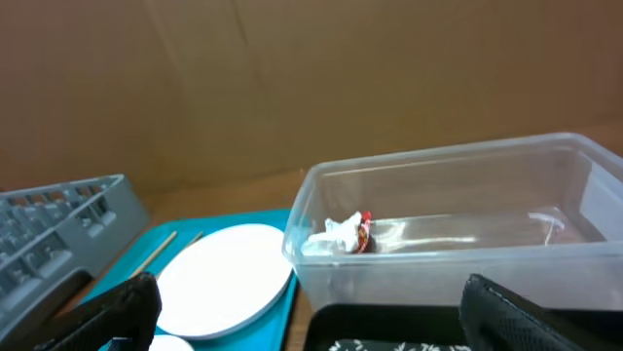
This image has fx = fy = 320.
<question>Where does the white plate at (224, 279) sit, left or right, with respect to the gripper? Tell me briefly.</question>
<answer>That's left.</answer>
<question>Tell me whether the jaws would still fall short of the white plate at (224, 279) once pushed 40 centimetres along their axis.</question>
<answer>Nope.</answer>
